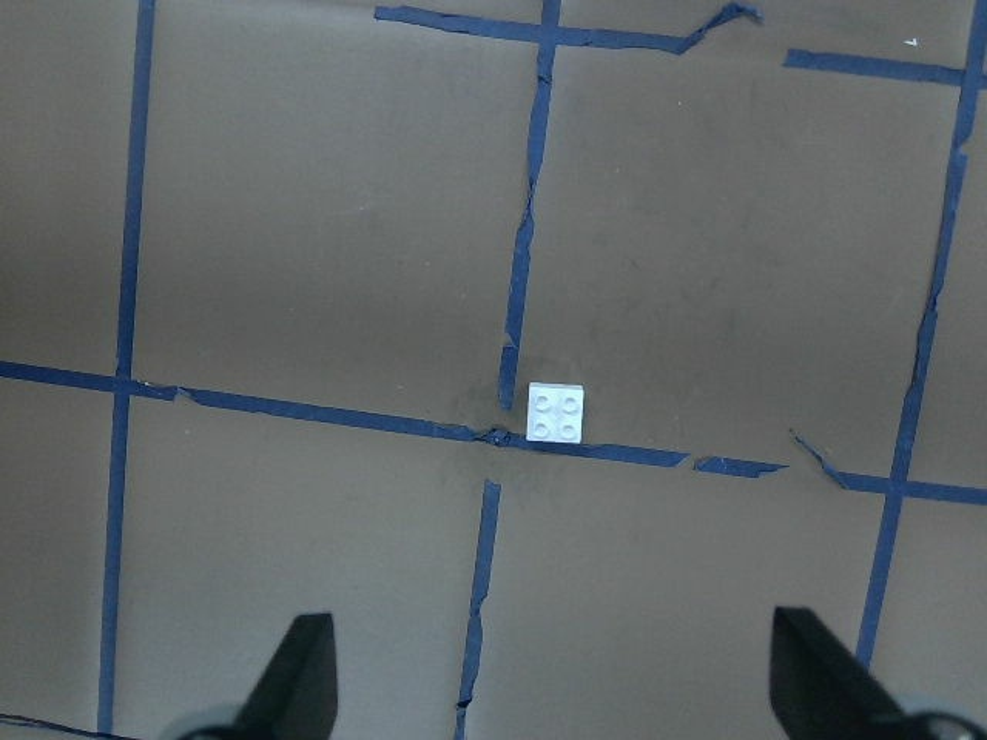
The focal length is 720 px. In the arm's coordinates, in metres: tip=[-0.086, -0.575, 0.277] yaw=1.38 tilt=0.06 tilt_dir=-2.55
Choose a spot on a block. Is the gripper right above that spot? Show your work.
Block: pixel (552, 404)
Where the gripper would land: (538, 440)
Gap right in the picture ≈ 0.008 m
Gap up in the picture ≈ 0.021 m
Picture right, in the arm's axes = (cos(yaw), sin(yaw)) = (cos(1.38), sin(1.38)) = (0.190, 0.982)
Picture up, in the arm's axes = (-sin(yaw), cos(yaw)) = (-0.982, 0.190)
Move = gap right * picture right + gap up * picture up = 0.008 * (0.190, 0.982) + 0.021 * (-0.982, 0.190) = (-0.019, 0.012) m
New position = tip + move = (-0.086, -0.575) + (-0.019, 0.012) = (-0.105, -0.563) m
Length of the move = sqrt((-0.019)^2 + 0.012^2) = 0.022 m
Lined up (within 0.02 m)? 0.022 >= 0.02, so no
